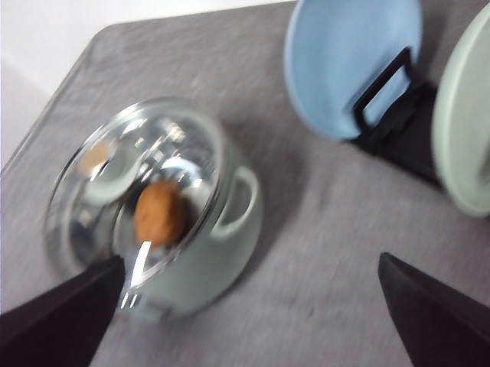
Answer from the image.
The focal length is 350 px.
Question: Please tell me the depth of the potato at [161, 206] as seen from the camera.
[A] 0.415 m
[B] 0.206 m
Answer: A

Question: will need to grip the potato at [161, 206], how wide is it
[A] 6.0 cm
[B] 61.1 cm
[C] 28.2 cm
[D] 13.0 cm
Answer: A

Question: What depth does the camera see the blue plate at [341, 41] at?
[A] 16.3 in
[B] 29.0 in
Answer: A

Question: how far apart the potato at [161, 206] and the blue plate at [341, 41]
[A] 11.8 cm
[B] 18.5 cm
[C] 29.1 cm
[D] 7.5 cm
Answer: C

